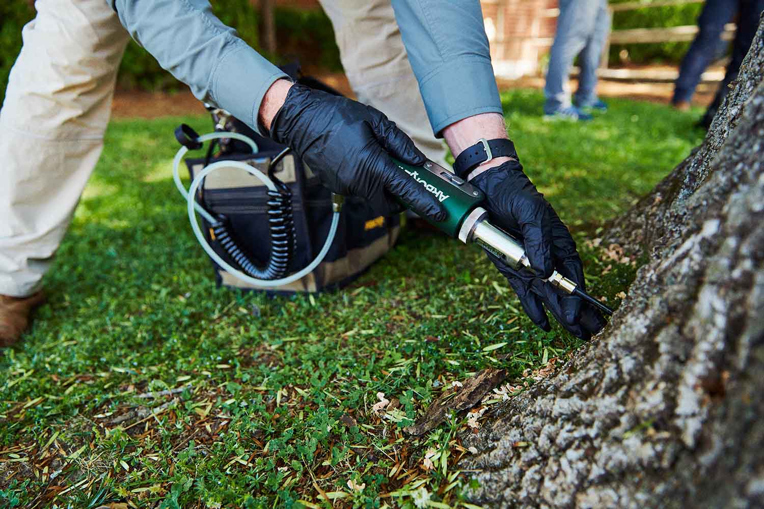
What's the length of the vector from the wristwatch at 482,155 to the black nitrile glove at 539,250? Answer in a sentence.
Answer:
The real-world distance between the wristwatch at 482,155 and the black nitrile glove at 539,250 is approximately 5.2 inches.
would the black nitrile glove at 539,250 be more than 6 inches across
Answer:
no
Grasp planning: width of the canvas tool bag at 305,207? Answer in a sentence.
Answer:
The width of the canvas tool bag at 305,207 is 13.2 inches.
